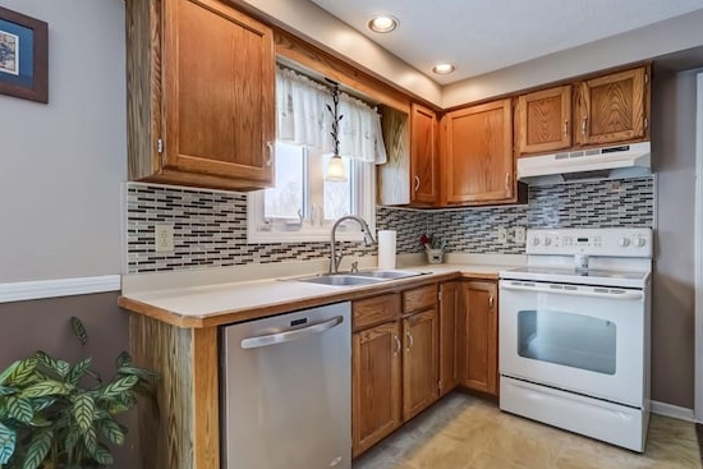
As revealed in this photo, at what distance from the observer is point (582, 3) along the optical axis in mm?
1853

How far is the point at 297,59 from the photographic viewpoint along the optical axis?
6.44ft

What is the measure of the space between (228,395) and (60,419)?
45 cm

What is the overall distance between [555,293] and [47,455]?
234 centimetres

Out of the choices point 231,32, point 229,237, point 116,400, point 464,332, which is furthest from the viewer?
point 464,332

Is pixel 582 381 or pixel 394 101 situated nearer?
pixel 582 381

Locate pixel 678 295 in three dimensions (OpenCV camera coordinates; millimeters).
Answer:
(2049, 384, 2238)

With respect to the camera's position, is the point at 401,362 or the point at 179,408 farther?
the point at 401,362

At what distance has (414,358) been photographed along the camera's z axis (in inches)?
86.7

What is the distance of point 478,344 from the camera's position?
2.53 meters

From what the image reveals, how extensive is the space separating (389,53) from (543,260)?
5.94 ft

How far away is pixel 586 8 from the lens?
1.89m

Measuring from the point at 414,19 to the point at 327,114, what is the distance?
2.44 feet

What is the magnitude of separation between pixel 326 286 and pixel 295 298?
327 mm

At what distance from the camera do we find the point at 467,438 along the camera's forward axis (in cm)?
208

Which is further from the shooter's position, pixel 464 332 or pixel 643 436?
pixel 464 332

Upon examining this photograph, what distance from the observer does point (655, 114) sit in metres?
2.32

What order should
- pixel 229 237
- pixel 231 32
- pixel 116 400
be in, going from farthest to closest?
pixel 229 237
pixel 231 32
pixel 116 400

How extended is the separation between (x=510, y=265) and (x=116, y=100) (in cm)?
268

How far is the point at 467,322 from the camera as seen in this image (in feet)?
8.47

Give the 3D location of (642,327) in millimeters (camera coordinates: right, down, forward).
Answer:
(1520, 487, 1872)

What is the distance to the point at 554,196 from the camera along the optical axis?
8.84ft

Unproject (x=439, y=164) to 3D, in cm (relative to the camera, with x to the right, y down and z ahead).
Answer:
(71, -57, 301)
